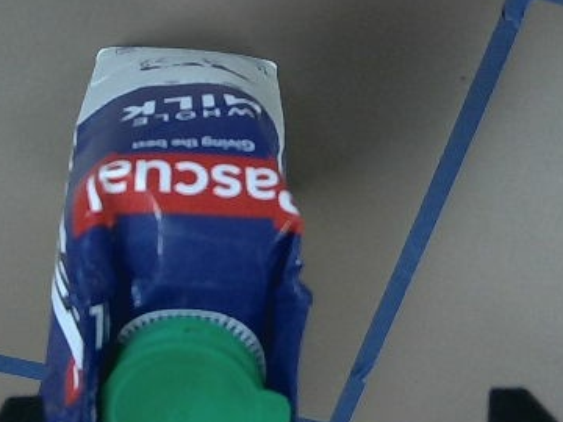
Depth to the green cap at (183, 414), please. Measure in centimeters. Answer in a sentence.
The depth of the green cap at (183, 414) is 13.6cm.
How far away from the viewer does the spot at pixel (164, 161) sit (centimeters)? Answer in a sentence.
The distance from the camera to the spot at pixel (164, 161) is 15.0cm.
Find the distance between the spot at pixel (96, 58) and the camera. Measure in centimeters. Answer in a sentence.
Looking through the camera, the spot at pixel (96, 58) is about 29.3cm away.
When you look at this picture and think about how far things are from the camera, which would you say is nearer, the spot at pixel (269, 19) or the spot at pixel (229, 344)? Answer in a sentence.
Checking the spot at pixel (269, 19) against the spot at pixel (229, 344), the one with less depth is the spot at pixel (229, 344).
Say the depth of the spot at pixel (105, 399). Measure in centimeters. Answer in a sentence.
The spot at pixel (105, 399) lies at roughly 13.5cm from the camera.
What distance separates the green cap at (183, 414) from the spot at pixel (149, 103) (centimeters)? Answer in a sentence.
A string stretched from the green cap at (183, 414) to the spot at pixel (149, 103) would measure 7.9cm.
